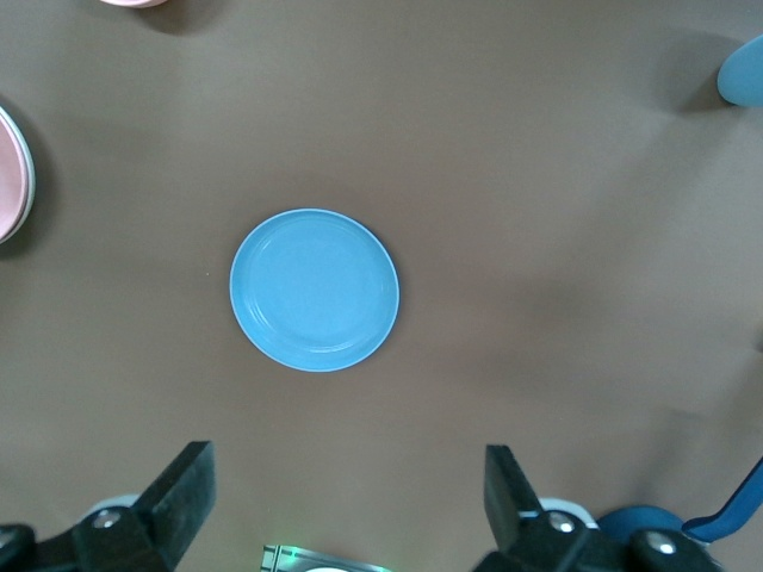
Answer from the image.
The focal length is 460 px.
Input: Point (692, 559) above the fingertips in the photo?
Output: No.
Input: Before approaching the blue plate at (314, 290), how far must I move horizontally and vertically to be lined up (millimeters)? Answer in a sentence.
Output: In the plane at right angles to the fingers, the tool must move to align with the blue plate at (314, 290) by 70 mm to the left and 11 mm up.
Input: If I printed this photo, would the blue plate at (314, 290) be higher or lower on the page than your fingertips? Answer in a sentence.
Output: In the photo, the blue plate at (314, 290) appears higher than the fingertips.
